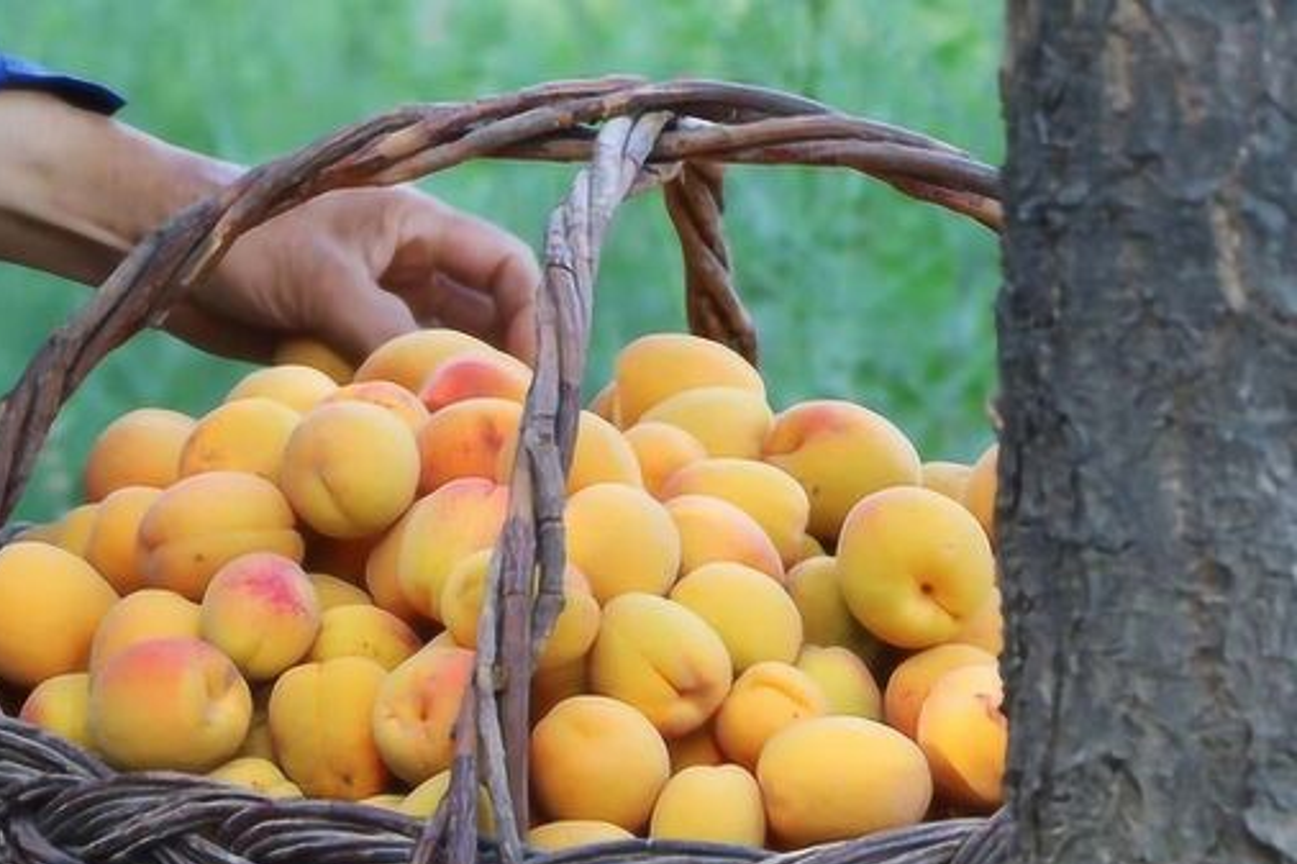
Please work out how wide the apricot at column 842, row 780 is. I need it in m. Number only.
0.05
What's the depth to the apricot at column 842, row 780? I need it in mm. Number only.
1214
